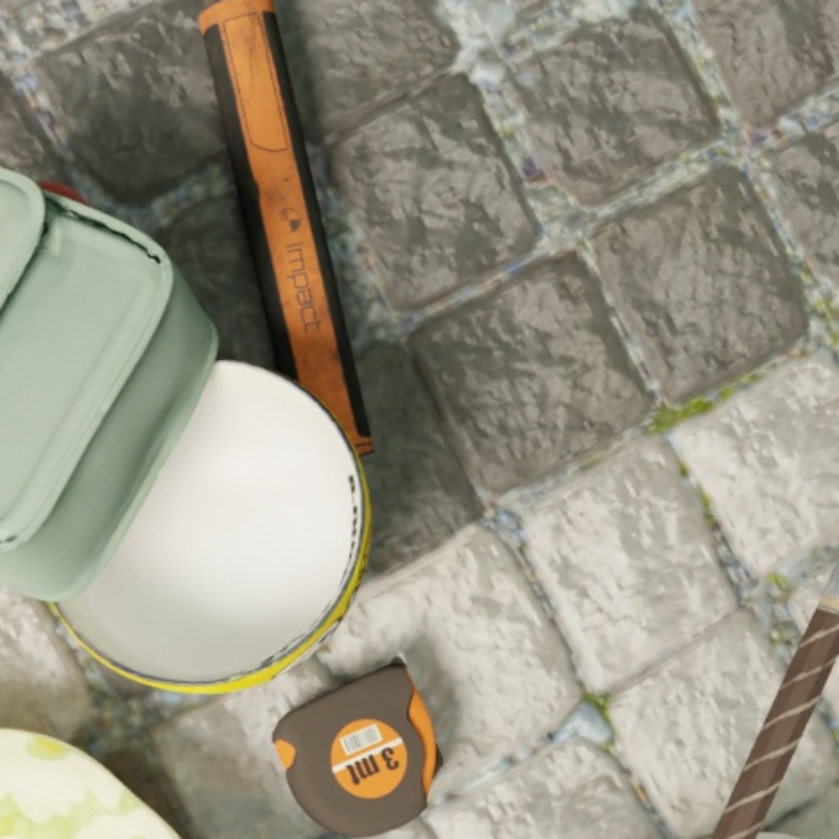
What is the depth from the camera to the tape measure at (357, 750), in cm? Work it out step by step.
Edge pixels: (287, 786), (432, 721)
Real size across the view ≈ 6.0 cm
Size in the image = √((432 - 287)² + (786 - 721)²) = 159 px
Focal length ≈ 1650 px
Depth = focal length × real size / size in the image = 1650 × 6.0 / 159 = 62.3 cm
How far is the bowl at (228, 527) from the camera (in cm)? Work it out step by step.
Edge pixels: (323, 406), (131, 680)
Real size across the view ≈ 12.0 cm
Size in the image = √((323 - 131)² + (680 - 406)²) = 335 px
Depth = focal length × real size / size in the image = 1650 × 12.0 / 335 = 59.1 cm
